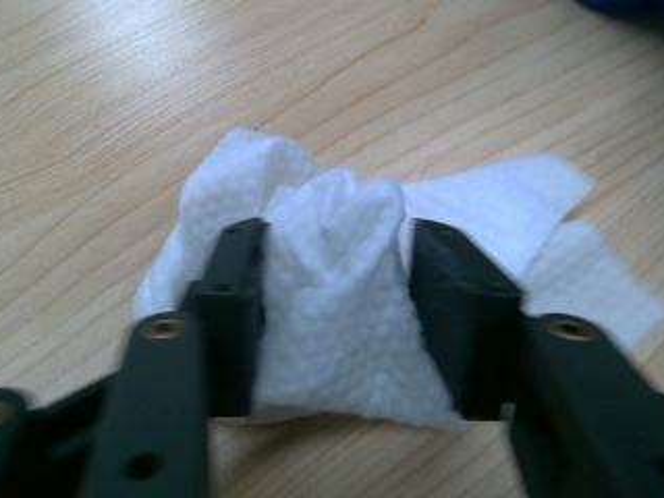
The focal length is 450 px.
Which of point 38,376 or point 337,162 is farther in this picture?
point 337,162

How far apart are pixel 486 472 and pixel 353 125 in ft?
0.316

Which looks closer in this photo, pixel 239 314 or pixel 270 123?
pixel 239 314

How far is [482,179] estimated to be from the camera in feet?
0.404

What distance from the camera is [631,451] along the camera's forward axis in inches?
1.93

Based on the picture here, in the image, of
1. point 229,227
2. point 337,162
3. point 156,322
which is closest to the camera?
point 156,322

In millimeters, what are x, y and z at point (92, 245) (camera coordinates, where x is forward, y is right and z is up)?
(116, -65, 1)

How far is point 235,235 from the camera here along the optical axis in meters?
0.087

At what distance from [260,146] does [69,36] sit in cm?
10.6

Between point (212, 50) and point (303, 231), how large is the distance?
9.3 centimetres

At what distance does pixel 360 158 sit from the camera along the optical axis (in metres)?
0.131

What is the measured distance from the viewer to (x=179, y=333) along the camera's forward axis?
6.7 centimetres

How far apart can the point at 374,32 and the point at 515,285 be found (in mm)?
114

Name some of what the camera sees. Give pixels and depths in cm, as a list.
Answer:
- tissue (341,281): 8.6 cm

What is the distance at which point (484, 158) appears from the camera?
0.434ft

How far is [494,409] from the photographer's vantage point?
7.7 cm

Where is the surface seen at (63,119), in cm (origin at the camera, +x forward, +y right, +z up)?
(13.5, -8.5, 4.1)

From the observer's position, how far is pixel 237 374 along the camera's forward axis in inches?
2.84
